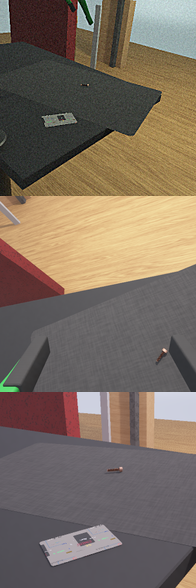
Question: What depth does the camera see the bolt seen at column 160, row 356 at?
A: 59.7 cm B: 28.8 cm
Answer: B

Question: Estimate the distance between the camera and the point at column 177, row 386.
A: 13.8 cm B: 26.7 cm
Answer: B

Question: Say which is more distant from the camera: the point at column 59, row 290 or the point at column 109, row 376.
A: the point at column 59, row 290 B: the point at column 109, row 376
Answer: A

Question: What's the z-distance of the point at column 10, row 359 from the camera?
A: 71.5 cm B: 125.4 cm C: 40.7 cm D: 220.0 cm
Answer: C

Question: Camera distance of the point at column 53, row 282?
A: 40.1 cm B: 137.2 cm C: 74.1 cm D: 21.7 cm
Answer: B

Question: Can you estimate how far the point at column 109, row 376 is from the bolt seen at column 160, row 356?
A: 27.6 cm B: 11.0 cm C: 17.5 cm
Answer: B

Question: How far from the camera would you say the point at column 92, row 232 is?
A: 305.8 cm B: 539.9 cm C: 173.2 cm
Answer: C

